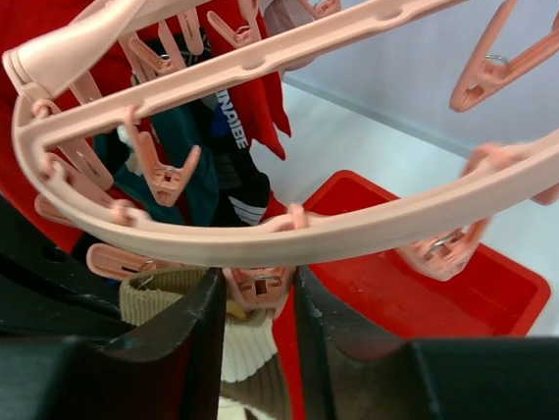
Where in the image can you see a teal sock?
(203, 191)

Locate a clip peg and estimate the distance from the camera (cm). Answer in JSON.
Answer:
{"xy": [258, 289], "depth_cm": 14.2}

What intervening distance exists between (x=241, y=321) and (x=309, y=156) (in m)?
0.550

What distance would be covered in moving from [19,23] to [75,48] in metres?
0.154

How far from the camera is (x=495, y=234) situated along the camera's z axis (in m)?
0.547

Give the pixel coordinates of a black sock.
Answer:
[236, 177]

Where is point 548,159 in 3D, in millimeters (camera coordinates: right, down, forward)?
(65, -12, 95)

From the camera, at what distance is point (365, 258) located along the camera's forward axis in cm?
55.1

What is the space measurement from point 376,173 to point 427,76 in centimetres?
16.9

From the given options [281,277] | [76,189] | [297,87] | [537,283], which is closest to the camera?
[281,277]

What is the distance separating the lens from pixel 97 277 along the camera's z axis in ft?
0.536

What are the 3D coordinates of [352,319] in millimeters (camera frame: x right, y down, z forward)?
(17, 26, 91)

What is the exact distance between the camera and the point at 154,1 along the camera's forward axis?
20.6 centimetres

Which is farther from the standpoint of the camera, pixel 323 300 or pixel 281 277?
pixel 281 277

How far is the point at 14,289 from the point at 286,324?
0.406 m

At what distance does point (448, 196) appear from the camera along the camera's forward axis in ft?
0.312

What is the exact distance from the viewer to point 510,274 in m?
0.441

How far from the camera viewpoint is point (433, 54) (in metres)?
0.581

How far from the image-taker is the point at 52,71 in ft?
0.672

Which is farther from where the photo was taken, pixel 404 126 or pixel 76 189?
pixel 404 126
